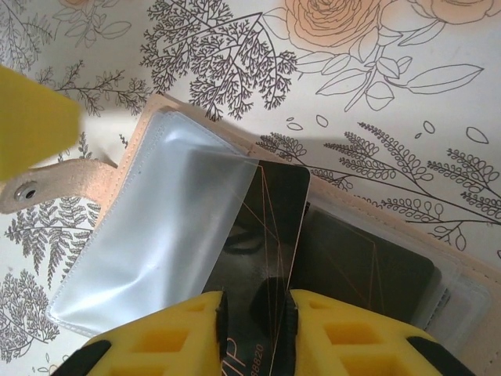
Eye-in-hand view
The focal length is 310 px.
Considering only horizontal position, should the open card holder located at 157,220 be moved right or left to be centred in the frame?
(A) right
(B) left

A

Please determine whether the black card located at 274,204 is within 47 mm of the gripper's fingertips in straight-line distance.
(A) Yes
(B) No

A

